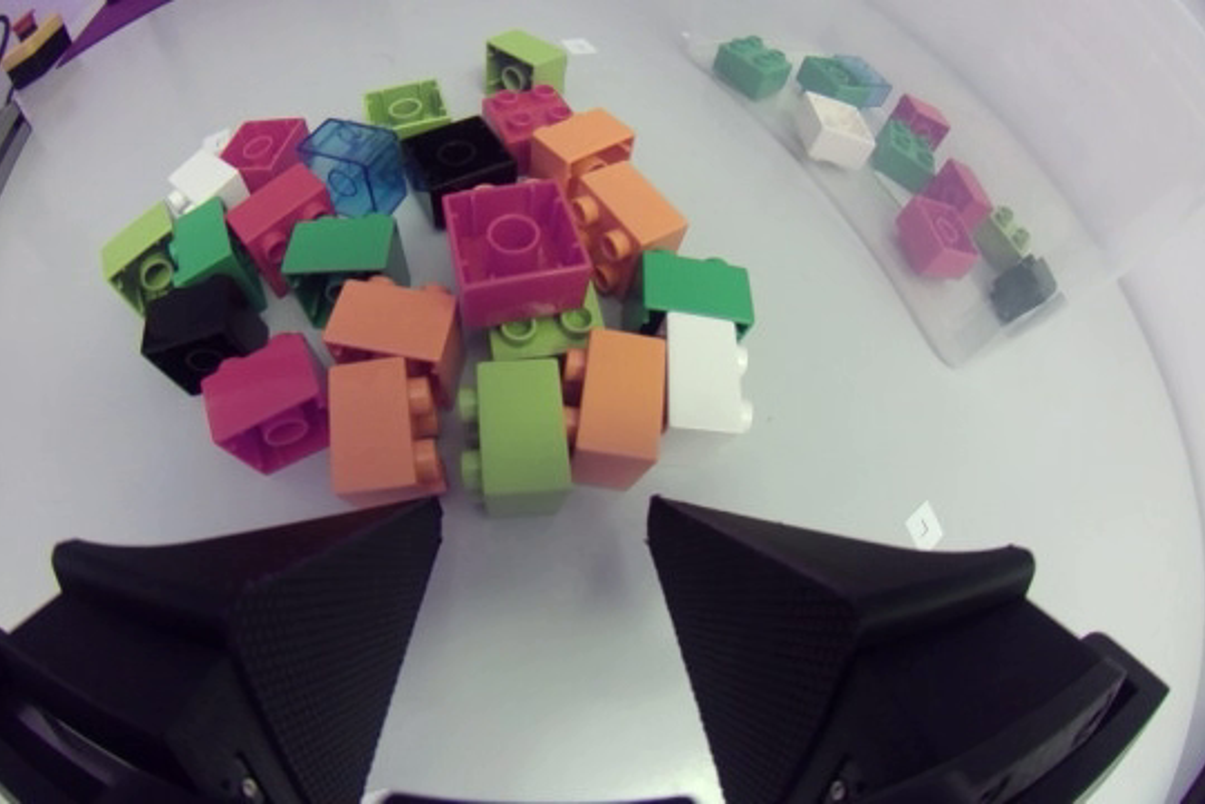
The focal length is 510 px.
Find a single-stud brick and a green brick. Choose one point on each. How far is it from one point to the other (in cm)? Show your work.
Single-stud brick: at (753, 65), depth ≈ 20.2 cm
Green brick: at (518, 461), depth ≈ 10.8 cm
Offset across the image ≈ 20.2 cm
Depth offset = 20.2 - 10.8 = 9.4 cm
Straight-line distance = √(offset across the image² + depth offset²) = √(20.2² + 9.4²) = 22.3 cm
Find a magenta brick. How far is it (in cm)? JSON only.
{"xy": [518, 253], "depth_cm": 11.9}
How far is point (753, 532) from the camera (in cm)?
7.7
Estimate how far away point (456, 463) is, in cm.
13.9
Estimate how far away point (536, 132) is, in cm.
15.5
